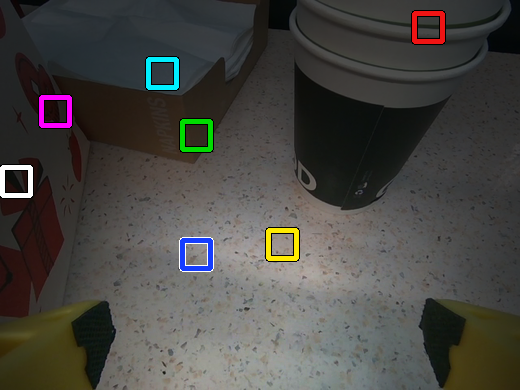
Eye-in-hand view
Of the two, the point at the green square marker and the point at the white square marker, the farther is the point at the green square marker.
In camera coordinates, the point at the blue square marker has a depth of 8 inches.
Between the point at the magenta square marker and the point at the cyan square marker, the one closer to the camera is the point at the magenta square marker.
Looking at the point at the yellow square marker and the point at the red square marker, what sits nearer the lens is the point at the red square marker.
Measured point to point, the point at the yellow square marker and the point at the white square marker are 5 inches apart.
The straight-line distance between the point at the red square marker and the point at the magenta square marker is 8 inches.
